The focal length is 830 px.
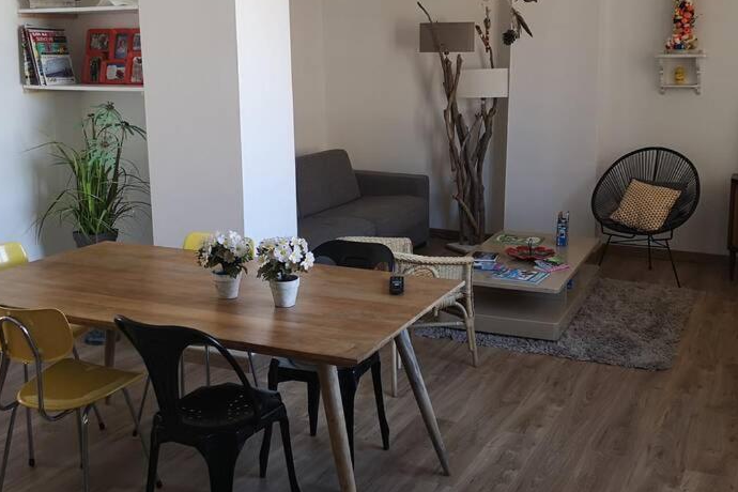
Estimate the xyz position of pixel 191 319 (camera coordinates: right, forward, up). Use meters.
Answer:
(-0.60, 2.86, -0.25)

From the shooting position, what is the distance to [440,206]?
291 inches

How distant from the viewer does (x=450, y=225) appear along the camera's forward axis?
290 inches

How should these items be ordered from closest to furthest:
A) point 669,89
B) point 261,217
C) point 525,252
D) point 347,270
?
point 347,270 < point 261,217 < point 525,252 < point 669,89

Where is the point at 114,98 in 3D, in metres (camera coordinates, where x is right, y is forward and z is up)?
(-1.53, 5.00, 0.89)

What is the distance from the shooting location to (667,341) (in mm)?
4762

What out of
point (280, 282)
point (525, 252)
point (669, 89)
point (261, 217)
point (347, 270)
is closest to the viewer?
point (280, 282)

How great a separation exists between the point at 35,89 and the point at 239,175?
5.03 feet

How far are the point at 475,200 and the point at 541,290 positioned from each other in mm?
2148

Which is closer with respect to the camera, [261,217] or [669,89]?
[261,217]

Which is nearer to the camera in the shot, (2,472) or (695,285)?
(2,472)

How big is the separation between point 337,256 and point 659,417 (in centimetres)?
168

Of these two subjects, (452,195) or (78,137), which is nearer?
(78,137)

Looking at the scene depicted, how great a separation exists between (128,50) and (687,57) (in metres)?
4.11

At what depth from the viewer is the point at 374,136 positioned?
297 inches

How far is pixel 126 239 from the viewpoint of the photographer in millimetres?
5151

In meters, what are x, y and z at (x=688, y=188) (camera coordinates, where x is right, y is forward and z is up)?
(2.40, 6.10, 0.43)

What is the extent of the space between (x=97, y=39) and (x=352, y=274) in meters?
2.42

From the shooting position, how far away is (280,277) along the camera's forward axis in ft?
9.64

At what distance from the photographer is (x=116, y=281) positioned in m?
3.35

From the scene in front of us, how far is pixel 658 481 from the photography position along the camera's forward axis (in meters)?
3.27

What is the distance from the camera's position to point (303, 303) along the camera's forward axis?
303 centimetres

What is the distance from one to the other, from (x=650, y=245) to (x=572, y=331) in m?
1.91
